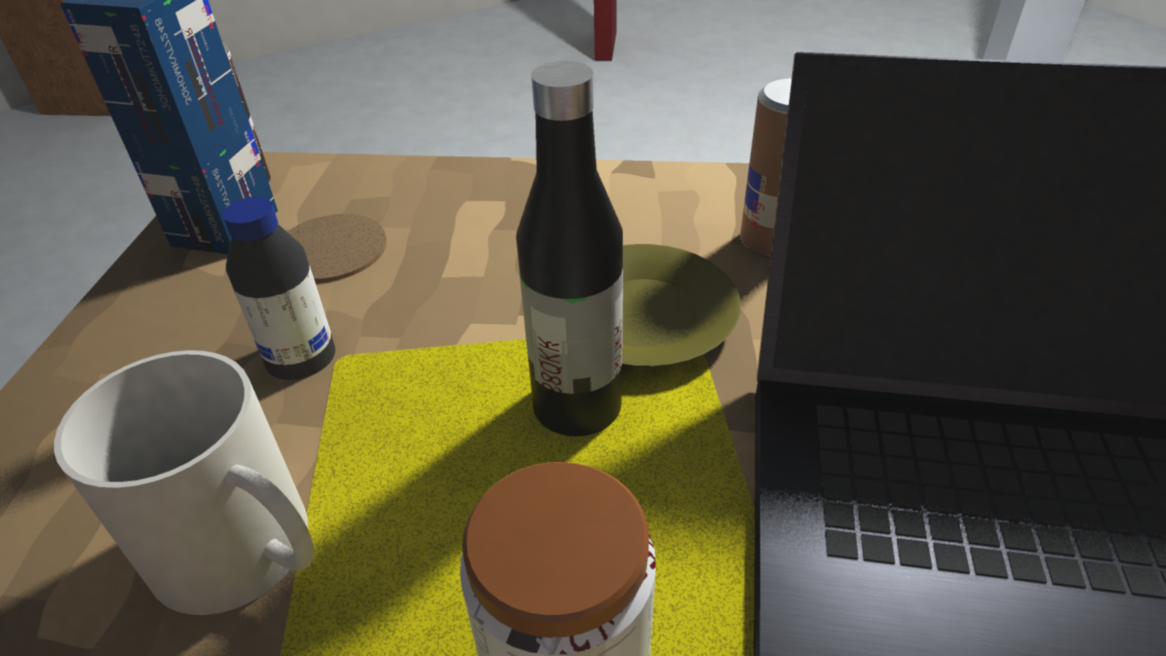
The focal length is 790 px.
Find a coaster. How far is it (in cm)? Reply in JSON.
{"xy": [340, 245], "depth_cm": 67.4}
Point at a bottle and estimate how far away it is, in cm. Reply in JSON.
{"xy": [570, 262], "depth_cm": 42.1}
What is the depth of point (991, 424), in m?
0.494
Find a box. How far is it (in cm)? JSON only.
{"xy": [173, 111], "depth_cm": 58.7}
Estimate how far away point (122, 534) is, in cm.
38.0
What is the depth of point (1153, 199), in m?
0.460
